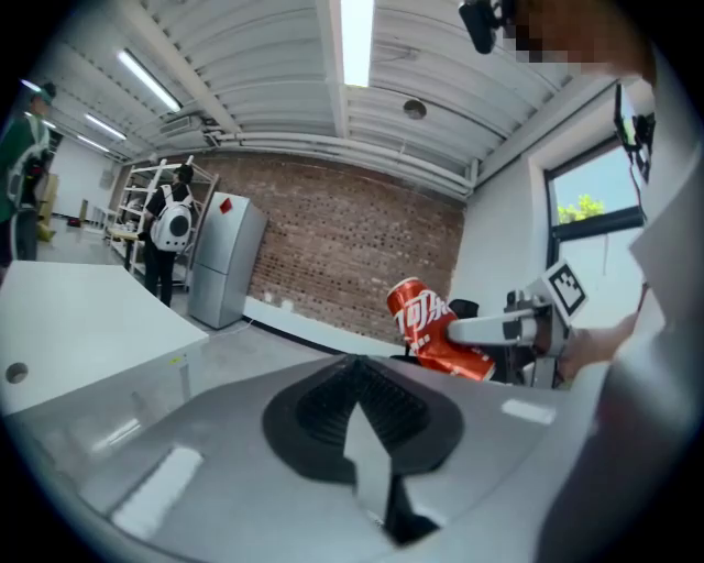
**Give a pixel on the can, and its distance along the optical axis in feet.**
429,328, 0.5ft

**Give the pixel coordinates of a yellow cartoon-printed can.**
I can't find the yellow cartoon-printed can in this picture.

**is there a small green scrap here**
no

